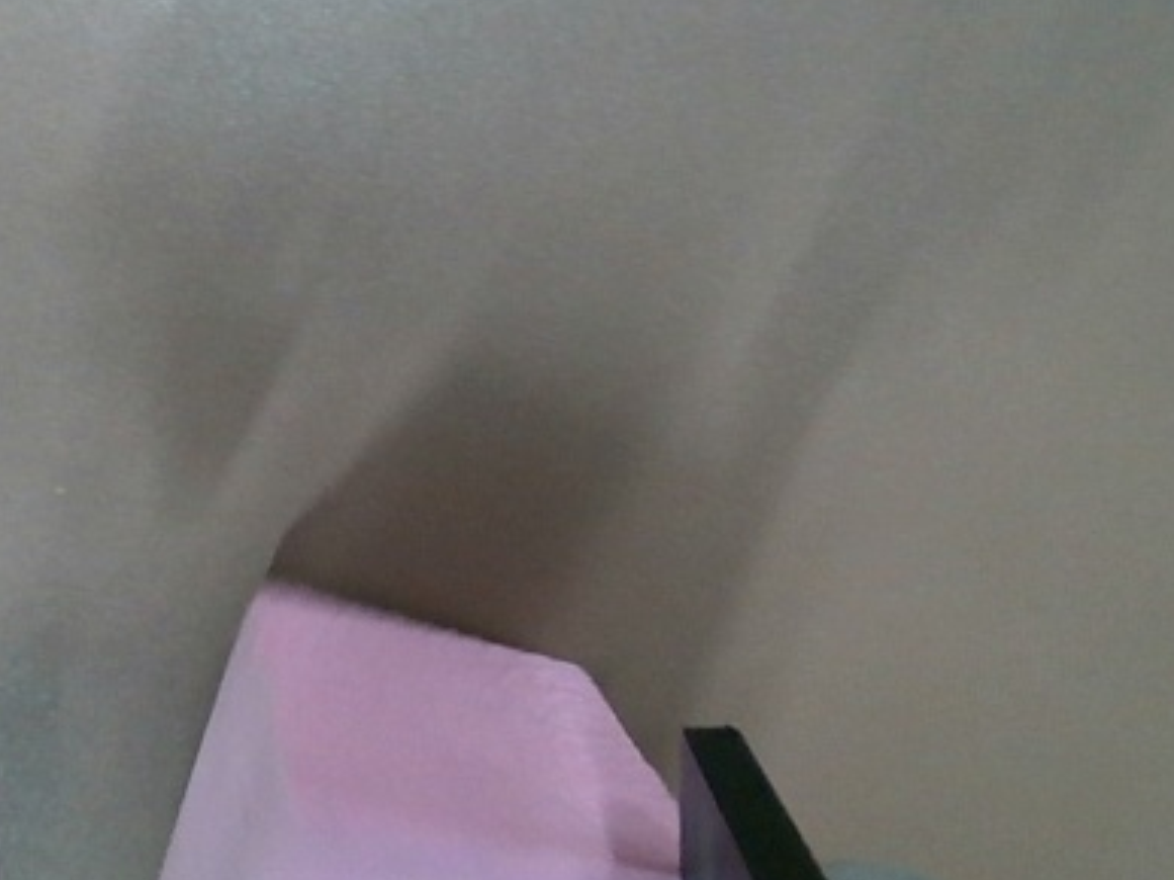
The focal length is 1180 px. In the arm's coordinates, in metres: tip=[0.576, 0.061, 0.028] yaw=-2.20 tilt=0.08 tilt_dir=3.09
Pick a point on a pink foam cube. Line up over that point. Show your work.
Pink foam cube: pixel (411, 845)
Where the gripper would land: (339, 747)
Gap right in the picture ~ 0.009 m
Gap up in the picture ~ 0.006 m (as if seen from straight overhead; perspective puts the point's pixel below the landing spot)
Picture right, in the arm's axes = (cos(yaw), sin(yaw)) = (cos(-2.20), sin(-2.20)) = (-0.589, -0.808)
Picture up, in the arm's axes = (-sin(yaw), cos(yaw)) = (0.808, -0.589)
Move = gap right * picture right + gap up * picture up = 0.009 * (-0.589, -0.808) + 0.006 * (0.808, -0.589) = (0.000, -0.011) m
Target = tip + move = (0.576, 0.061) + (0.000, -0.011) = (0.576, 0.050) m
Length of the move = sqrt(0.000**2 + (-0.011)**2) = 0.011 m
Lined up before the move (within 0.02 m)? 0.011 < 0.02, so yes
